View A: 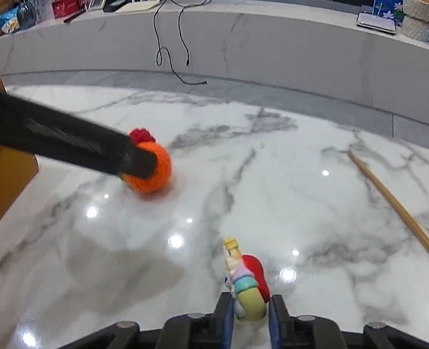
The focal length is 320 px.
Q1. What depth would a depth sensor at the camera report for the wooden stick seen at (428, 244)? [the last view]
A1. 21.0 centimetres

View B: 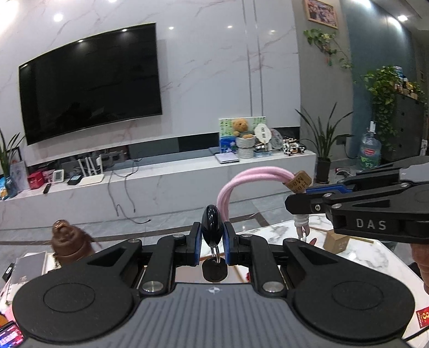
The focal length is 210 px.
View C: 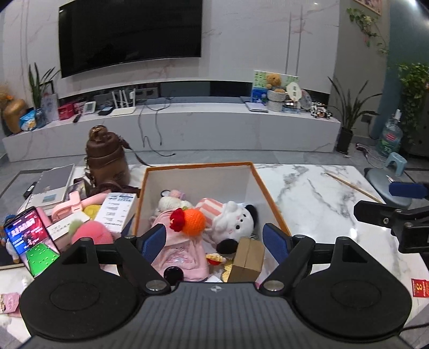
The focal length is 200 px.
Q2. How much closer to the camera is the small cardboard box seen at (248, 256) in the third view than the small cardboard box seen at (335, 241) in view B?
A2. 14.5 centimetres

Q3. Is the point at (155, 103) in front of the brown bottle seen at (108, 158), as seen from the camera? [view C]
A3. nope

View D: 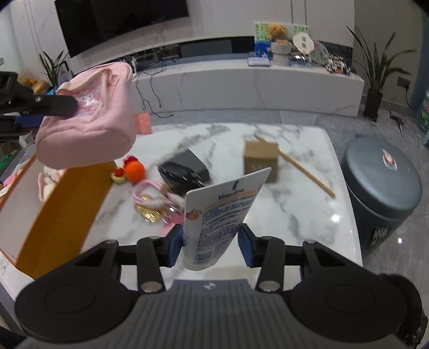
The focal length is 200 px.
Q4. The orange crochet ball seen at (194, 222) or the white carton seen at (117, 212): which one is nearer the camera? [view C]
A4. the orange crochet ball

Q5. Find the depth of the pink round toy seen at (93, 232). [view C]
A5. 30.5 centimetres

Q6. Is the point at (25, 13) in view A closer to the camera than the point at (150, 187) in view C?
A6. nope

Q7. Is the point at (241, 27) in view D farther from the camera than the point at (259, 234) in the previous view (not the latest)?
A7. yep

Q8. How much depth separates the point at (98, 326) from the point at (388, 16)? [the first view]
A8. 87.6 centimetres

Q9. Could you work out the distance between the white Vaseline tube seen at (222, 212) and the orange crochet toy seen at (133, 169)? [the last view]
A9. 30.6 centimetres

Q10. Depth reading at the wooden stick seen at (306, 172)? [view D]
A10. 34.6 centimetres

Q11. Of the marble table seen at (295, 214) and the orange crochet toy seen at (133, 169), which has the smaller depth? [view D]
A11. the marble table

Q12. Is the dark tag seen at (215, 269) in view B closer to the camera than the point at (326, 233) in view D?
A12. yep

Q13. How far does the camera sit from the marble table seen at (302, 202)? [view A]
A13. 25.8 centimetres

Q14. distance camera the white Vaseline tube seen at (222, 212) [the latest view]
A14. 11.0 centimetres

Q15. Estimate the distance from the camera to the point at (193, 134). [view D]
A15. 48.4 centimetres

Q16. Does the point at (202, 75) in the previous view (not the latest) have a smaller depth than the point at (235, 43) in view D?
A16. nope

